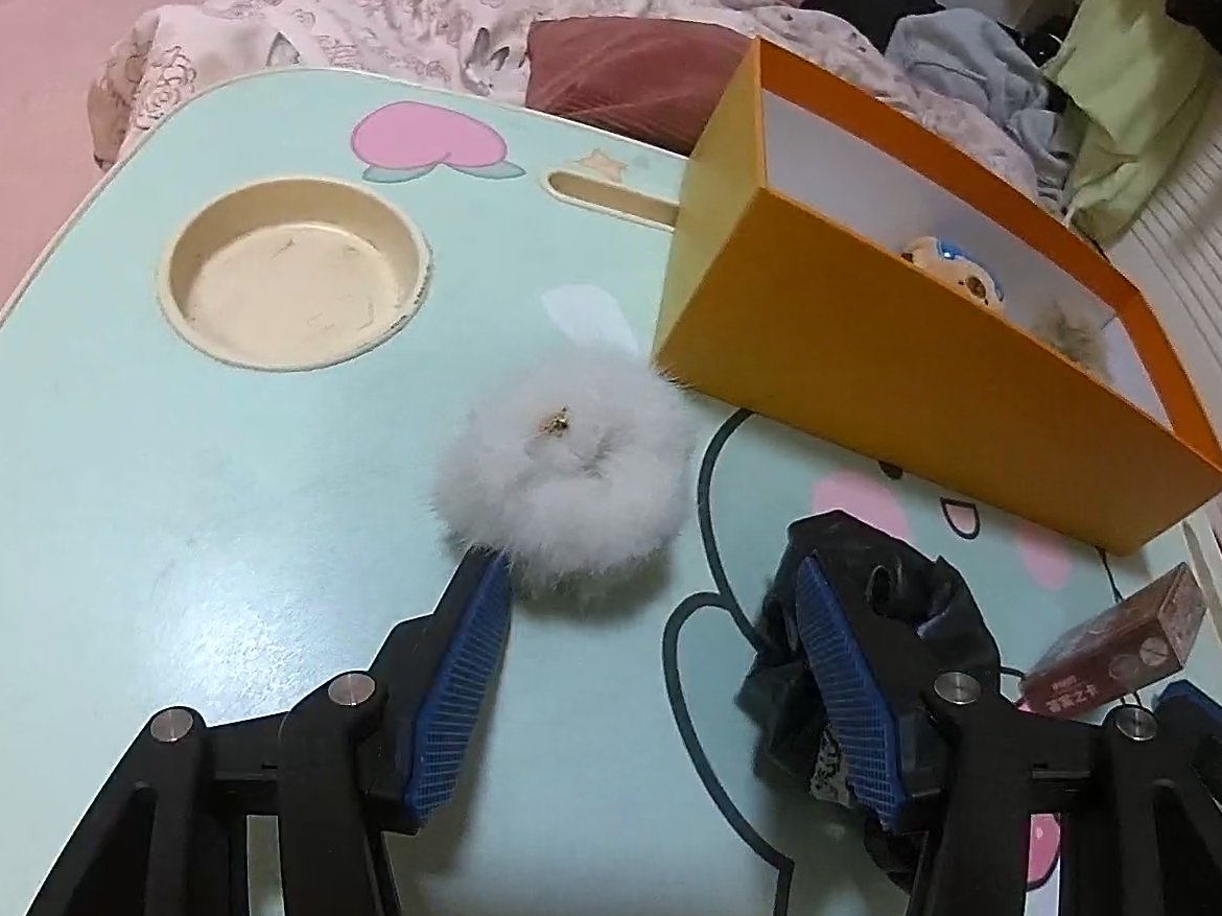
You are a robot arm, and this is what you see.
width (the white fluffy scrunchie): 4.7 centimeters
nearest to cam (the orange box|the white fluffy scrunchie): The white fluffy scrunchie
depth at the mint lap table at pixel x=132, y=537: 9.8 centimeters
